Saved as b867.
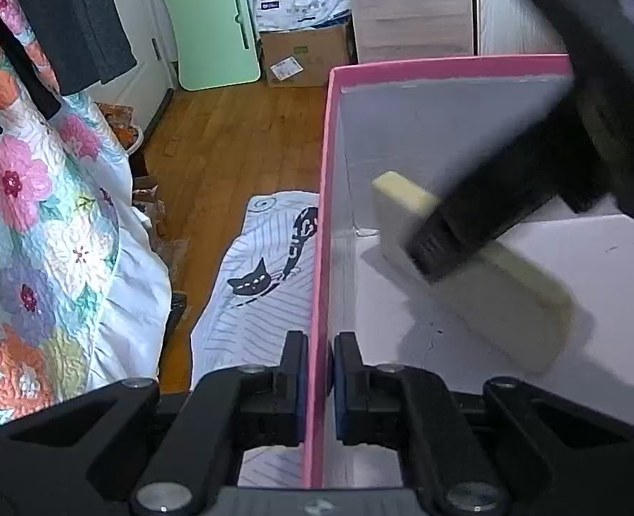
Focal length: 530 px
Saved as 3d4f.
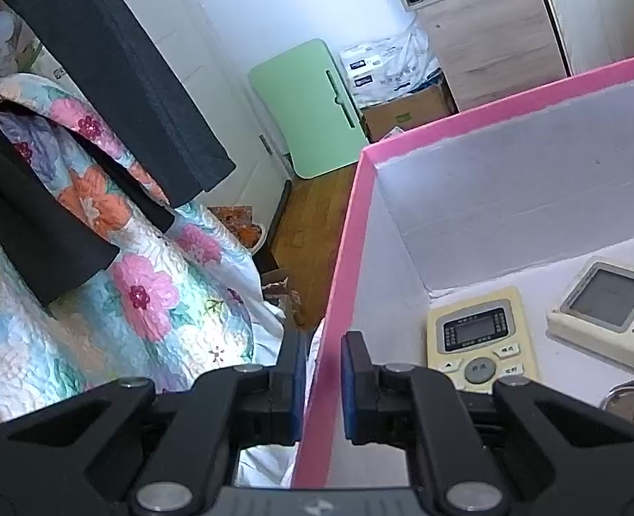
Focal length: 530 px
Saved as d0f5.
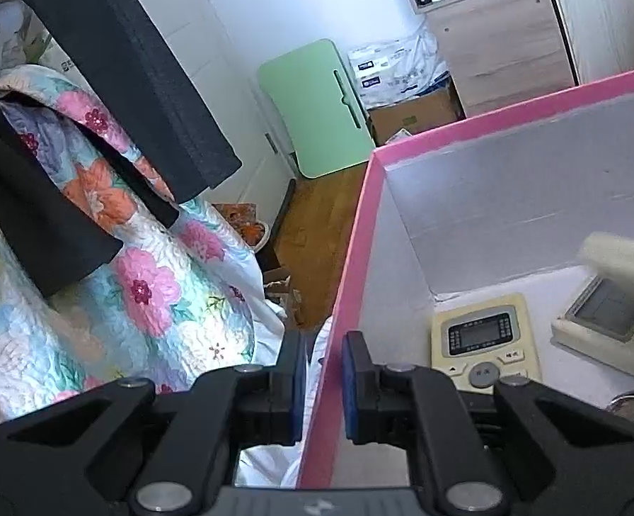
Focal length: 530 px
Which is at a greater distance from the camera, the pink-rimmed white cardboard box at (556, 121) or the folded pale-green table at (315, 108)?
the folded pale-green table
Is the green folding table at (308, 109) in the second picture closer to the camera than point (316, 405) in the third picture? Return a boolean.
false
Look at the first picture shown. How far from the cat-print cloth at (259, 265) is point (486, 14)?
172.6 centimeters
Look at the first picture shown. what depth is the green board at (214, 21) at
204.6 centimeters
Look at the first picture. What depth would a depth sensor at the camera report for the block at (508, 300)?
21.1 centimeters
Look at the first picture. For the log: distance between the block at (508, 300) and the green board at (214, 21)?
215.8 centimeters
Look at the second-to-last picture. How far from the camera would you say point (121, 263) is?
93.2 centimeters
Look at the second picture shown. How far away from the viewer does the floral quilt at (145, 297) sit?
94.7 centimeters
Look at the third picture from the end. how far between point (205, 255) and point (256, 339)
117.7 centimeters
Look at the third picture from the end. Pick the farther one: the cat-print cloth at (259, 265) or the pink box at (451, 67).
the cat-print cloth
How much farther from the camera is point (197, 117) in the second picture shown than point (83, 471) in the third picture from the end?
76.4 centimeters
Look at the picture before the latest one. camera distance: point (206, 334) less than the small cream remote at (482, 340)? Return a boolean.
false
